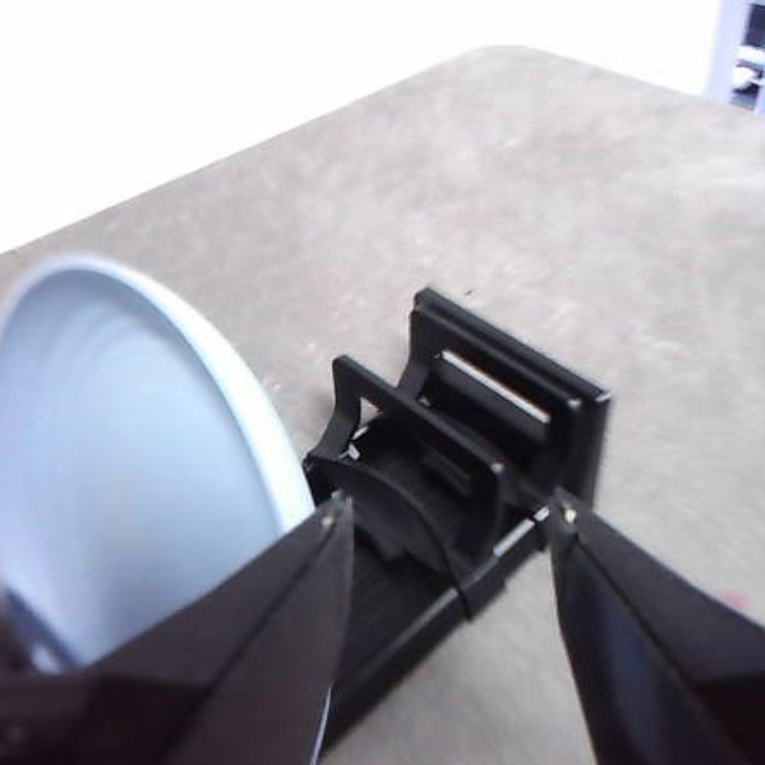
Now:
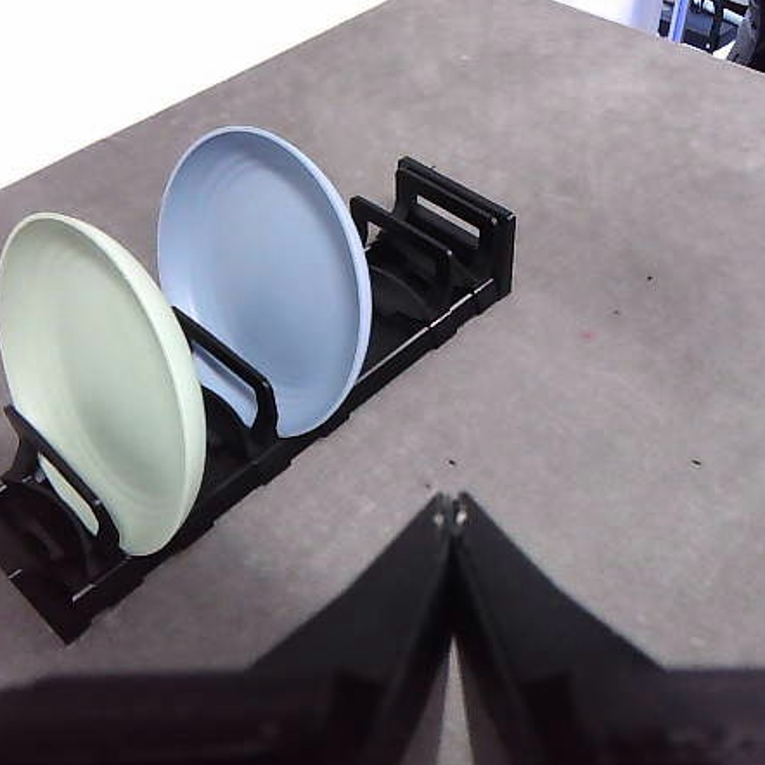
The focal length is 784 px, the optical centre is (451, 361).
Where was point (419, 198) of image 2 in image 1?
[447, 353]
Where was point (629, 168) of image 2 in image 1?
[758, 298]
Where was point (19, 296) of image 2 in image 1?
out of view
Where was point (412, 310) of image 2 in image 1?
[430, 553]
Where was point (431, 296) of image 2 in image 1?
[465, 529]
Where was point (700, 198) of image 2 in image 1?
out of view
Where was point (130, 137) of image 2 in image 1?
[49, 247]
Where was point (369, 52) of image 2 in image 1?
[387, 136]
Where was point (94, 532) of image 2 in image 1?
out of view
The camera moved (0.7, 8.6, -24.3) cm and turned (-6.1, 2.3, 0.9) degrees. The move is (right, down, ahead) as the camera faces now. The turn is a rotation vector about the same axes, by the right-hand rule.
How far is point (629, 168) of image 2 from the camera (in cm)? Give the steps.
Match in image 1: (758, 298)
Lens distortion: small
With the camera's turn undone = (758, 298) rotated by (6.1, -2.3, -0.9) degrees = (725, 210)
Parallax in x = 725 - 629 = 96 px
Pixels from centre = 725 - 451 = 274 px
Depth = (focal length · move right - pixels from centre · move ahead) / parallax = (784 · 0.7 - 274 · (-24.3)) / 96 = (548.8 - (-6658.2)) / 96 = 7207 / 96 = 75.1 cm
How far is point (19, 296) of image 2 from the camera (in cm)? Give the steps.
Match in image 1: out of view, so can't triangulate
Depth ≈ 48.3 cm
